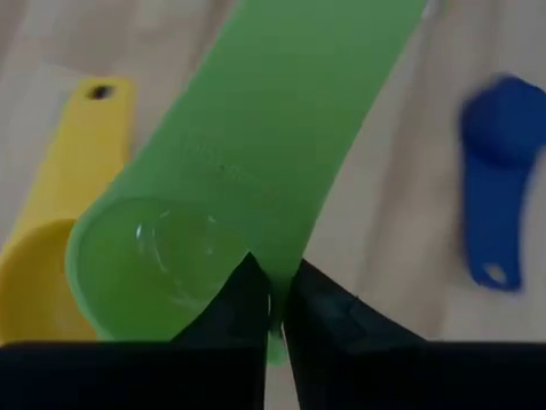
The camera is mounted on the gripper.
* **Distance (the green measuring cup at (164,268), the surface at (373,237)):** 5.4 in
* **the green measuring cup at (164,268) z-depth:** 4.4 in
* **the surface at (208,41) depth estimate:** 8.9 in
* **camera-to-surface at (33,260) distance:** 5.3 in
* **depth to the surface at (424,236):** 8.6 in
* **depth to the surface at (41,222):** 5.2 in
